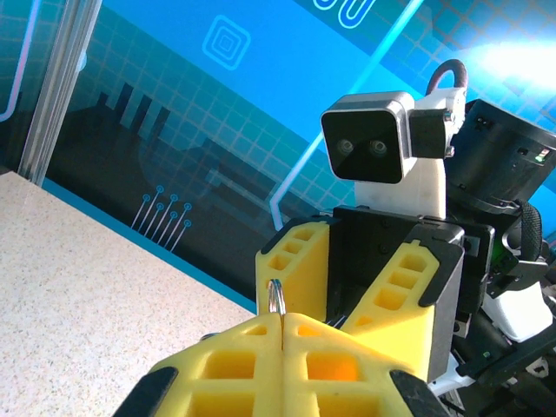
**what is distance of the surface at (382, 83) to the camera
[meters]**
0.614 m

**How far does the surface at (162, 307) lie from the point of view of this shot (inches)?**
26.7 in

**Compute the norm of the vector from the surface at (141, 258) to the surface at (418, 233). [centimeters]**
70.3 cm

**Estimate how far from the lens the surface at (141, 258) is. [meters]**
0.749 m

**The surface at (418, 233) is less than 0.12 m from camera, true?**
no

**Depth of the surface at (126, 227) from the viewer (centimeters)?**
81.0 cm

